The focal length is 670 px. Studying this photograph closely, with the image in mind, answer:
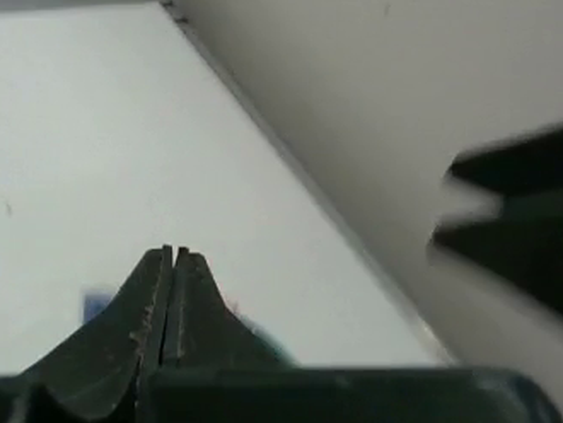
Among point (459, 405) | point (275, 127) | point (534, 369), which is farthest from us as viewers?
point (275, 127)

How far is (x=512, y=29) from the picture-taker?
21.07 inches

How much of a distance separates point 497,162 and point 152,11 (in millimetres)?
496

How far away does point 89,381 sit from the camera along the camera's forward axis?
77 mm

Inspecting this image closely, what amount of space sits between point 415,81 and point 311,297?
8.46 inches

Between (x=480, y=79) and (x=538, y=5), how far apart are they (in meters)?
0.072

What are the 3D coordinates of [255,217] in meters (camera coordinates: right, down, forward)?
(-0.025, 0.005, 0.587)

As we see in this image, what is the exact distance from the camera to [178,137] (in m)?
0.606

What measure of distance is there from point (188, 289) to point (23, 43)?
551 millimetres

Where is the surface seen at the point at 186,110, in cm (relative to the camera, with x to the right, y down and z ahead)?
(-9.2, -9.8, 63.6)

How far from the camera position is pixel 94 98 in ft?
1.932

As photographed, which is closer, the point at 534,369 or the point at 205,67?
the point at 534,369

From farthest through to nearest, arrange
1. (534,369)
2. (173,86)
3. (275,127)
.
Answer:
(275,127) → (173,86) → (534,369)

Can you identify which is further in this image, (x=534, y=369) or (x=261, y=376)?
(x=534, y=369)

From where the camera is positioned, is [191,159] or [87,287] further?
[191,159]

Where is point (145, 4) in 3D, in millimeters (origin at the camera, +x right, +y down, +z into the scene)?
(-150, -228, 715)

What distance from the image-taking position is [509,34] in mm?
537

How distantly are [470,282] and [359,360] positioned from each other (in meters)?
0.150

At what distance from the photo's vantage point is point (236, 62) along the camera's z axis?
2.502 feet

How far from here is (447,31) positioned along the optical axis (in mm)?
573

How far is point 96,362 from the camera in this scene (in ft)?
0.276

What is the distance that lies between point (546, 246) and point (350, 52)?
43.8cm

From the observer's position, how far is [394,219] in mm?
666
